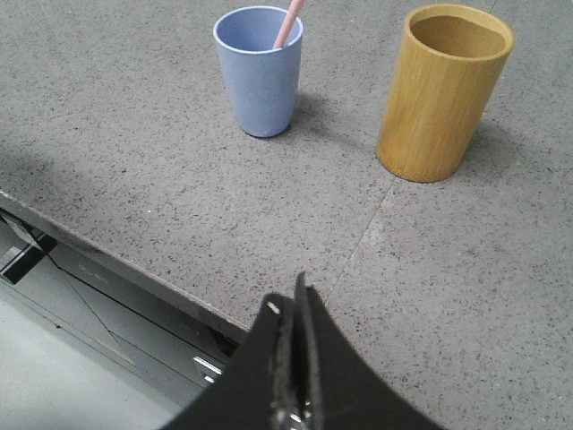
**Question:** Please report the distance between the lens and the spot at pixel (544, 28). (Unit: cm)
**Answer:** About 58.4 centimetres.

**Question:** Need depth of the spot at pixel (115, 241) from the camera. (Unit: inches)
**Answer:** About 14.8 inches.

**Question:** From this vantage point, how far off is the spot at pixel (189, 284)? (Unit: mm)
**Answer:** About 349 millimetres.

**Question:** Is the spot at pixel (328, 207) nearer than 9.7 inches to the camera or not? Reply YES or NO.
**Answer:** NO.

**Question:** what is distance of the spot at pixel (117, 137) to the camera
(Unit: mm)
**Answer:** About 459 millimetres.

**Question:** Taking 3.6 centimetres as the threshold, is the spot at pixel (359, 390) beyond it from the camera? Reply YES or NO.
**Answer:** YES.

